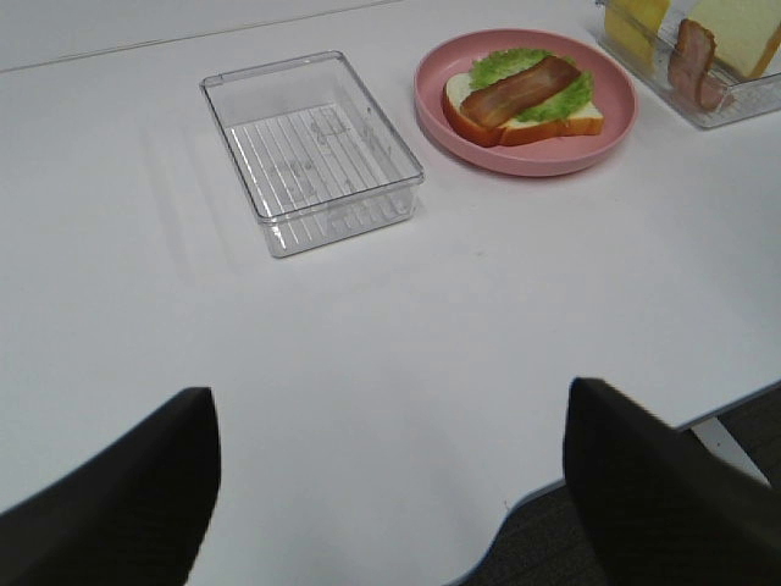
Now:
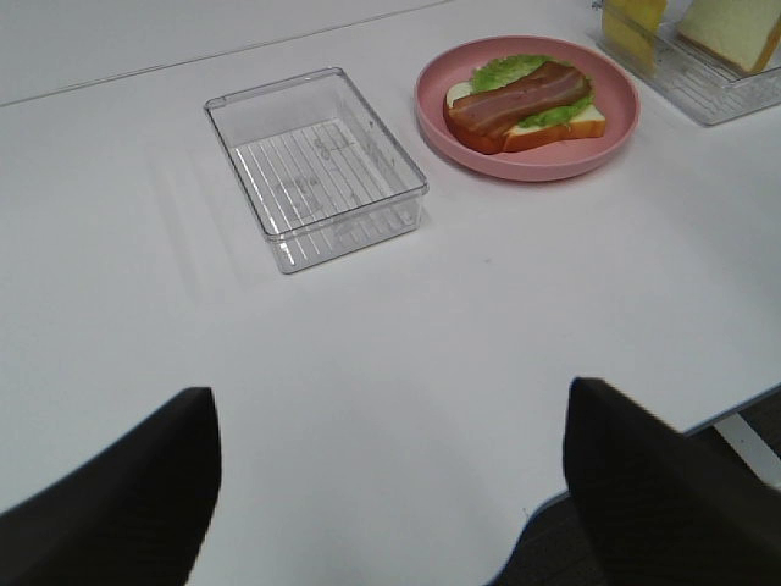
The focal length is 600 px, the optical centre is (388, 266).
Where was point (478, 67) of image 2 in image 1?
[479, 59]
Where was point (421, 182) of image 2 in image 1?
[417, 171]
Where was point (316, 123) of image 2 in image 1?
[313, 107]
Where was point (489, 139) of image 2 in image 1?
[487, 132]
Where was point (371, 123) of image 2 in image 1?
[369, 110]
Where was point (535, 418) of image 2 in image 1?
[520, 411]
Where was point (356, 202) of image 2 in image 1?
[351, 188]
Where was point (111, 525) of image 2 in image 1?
on the gripper
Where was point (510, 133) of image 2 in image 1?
[508, 127]
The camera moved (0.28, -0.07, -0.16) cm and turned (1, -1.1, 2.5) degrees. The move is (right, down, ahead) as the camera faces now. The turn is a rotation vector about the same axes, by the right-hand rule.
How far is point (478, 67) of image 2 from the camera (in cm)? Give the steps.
In image 1: (479, 59)
Lens distortion: small
Without the rotation = (479, 59) rotated by (-1, 1.1, -2.5) degrees = (481, 66)
Parallax in x = 481 − 478 = 3 px, too small to triangulate
Depth ≈ 63.9 cm
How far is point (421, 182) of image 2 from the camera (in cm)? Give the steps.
In image 1: (417, 171)
Lens distortion: small
Without the rotation = (417, 171) rotated by (-1, 1.1, -2.5) degrees = (425, 180)
Parallax in x = 425 − 421 = 4 px, too small to triangulate
Depth ≈ 46.9 cm
